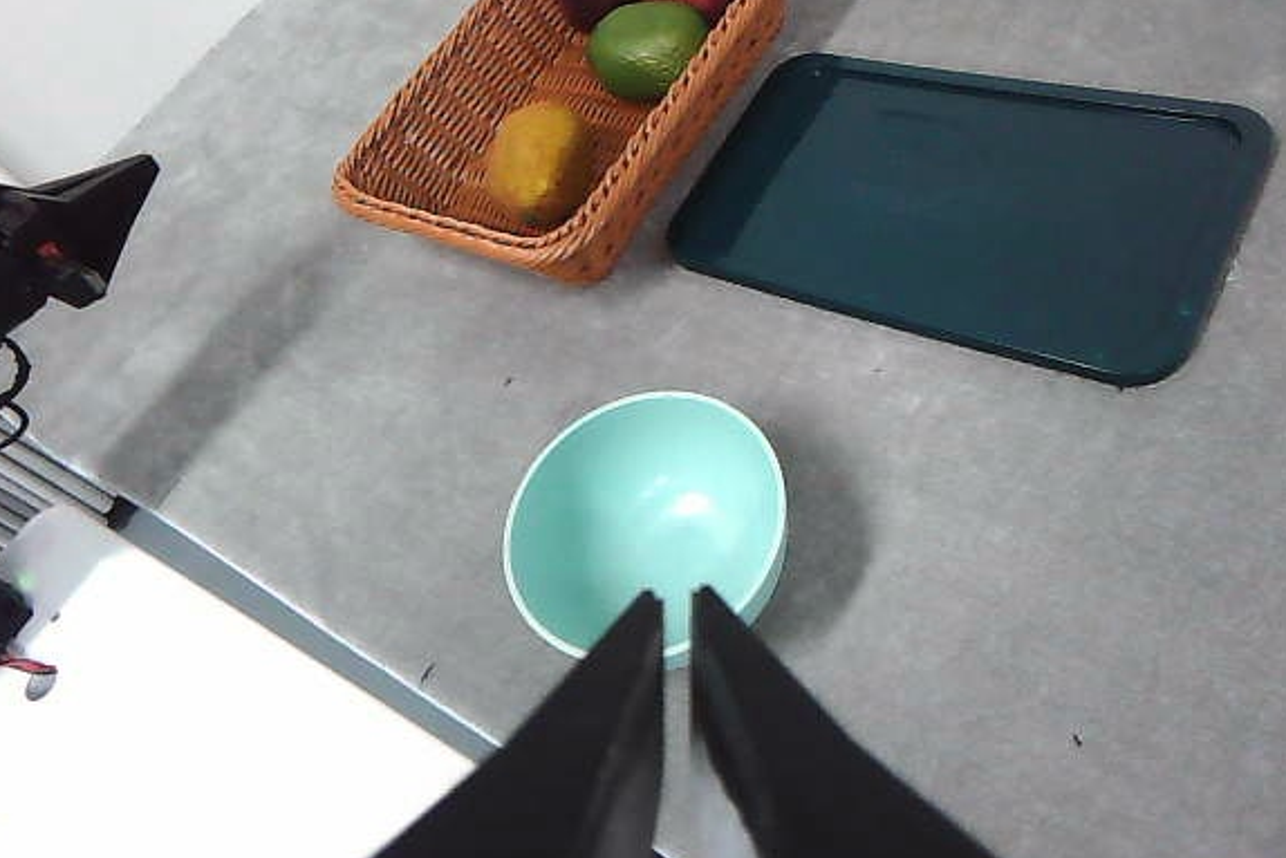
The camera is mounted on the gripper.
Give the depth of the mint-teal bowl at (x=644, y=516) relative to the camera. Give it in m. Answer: 0.459 m.
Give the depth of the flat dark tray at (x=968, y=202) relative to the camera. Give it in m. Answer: 0.503 m.
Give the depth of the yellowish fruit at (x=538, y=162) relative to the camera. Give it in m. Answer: 0.547 m.
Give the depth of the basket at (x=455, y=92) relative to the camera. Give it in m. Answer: 0.630 m.
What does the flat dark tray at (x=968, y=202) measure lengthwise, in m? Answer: 0.268 m.
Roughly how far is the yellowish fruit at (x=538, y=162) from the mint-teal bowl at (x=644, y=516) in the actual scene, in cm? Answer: 20.9 cm.
